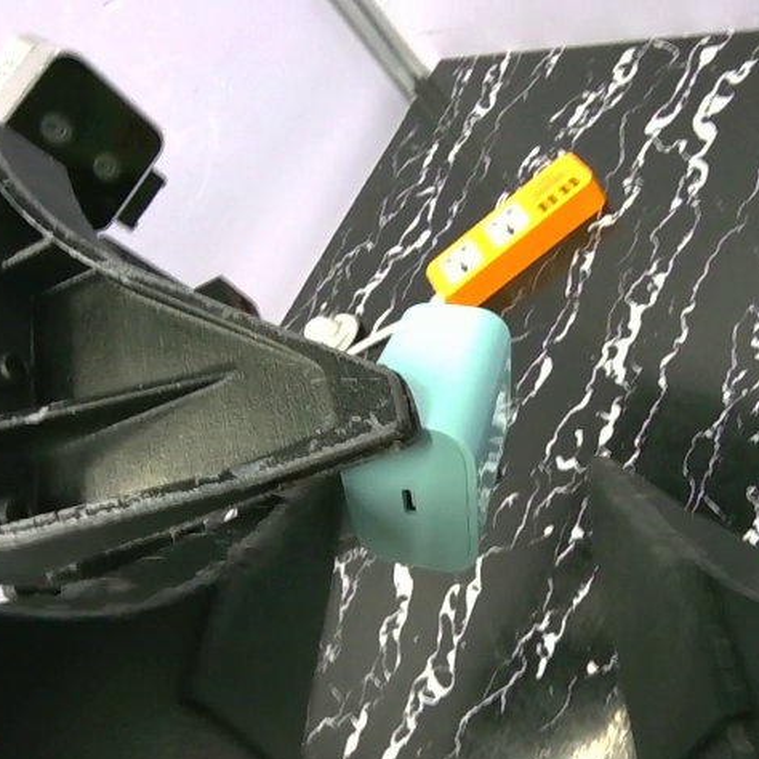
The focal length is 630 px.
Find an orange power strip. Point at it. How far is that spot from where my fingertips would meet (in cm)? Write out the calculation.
Where the fingertips would meet: pixel (463, 473), depth ≈ 14.9 cm
Orange power strip: pixel (521, 224), depth ≈ 51.8 cm
Ahead = object depth − fingertip depth = 51.8 − 14.9 = 36.9 cm
Right of the fingertips ≈ 4.3 cm
Down from the fingertips ≈ -15.7 cm
Total distance = √(ahead² + right² + down²) = √(36.9² + 4.3² + (-15.7)²) = 40.3 cm
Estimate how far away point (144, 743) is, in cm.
6.5
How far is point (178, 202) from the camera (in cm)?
64.4
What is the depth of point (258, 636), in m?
0.09
